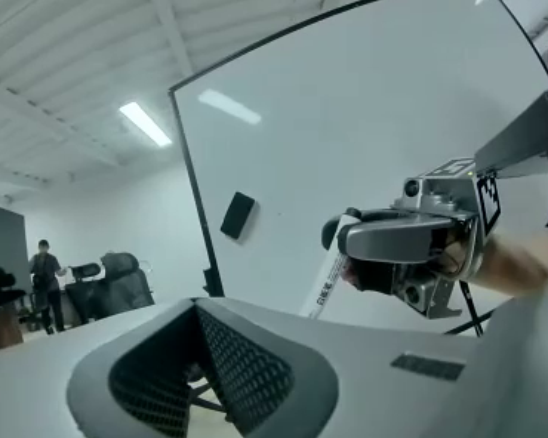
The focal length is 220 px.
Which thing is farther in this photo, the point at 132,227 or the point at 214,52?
the point at 132,227

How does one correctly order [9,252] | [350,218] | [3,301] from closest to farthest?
[350,218] < [3,301] < [9,252]

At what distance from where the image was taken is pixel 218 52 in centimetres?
191.2

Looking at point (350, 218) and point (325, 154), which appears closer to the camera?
point (350, 218)

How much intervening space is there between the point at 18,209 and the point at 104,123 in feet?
11.39

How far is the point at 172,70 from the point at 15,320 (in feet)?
9.37

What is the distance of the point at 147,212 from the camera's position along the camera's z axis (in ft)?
11.14

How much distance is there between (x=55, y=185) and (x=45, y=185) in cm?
30.1

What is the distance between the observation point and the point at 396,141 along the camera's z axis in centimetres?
51.9

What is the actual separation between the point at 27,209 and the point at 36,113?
3226 mm

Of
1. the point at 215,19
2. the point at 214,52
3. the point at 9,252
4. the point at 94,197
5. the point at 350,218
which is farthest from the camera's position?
the point at 94,197

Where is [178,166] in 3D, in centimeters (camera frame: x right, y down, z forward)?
(-159.3, -88.9, 348.4)

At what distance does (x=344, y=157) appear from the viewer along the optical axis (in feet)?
1.76

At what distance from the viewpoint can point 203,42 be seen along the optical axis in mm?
1684

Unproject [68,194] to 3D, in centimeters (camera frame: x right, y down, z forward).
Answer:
(-383.9, -35.5, 306.2)

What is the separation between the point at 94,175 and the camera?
3.19 meters

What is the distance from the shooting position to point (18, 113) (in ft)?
3.48

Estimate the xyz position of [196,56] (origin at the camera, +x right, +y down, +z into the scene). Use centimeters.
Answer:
(-69.9, -167.7, 184.3)

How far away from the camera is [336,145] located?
0.54 meters

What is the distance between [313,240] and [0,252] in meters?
1.89

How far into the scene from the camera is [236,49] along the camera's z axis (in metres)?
1.97

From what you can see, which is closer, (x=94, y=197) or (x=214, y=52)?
(x=214, y=52)

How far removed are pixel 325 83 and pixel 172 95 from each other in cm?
46.0
